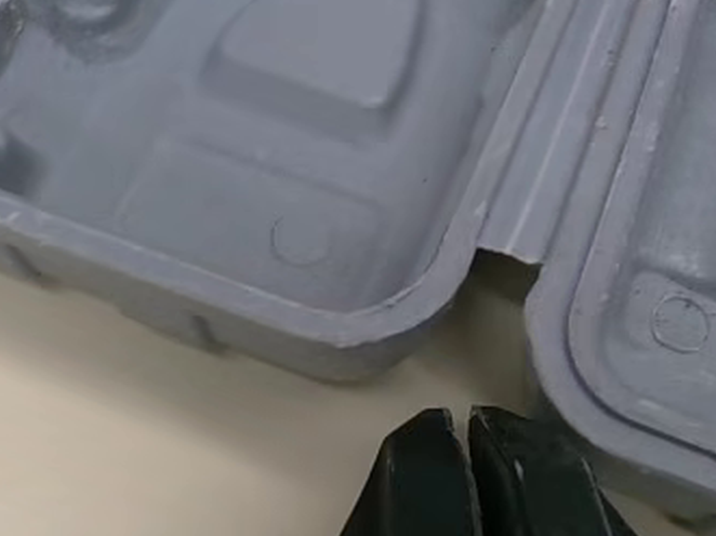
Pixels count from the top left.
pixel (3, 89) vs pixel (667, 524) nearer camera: Pixel (667, 524)
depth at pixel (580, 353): 8.8 centimeters
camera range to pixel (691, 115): 11.8 centimeters
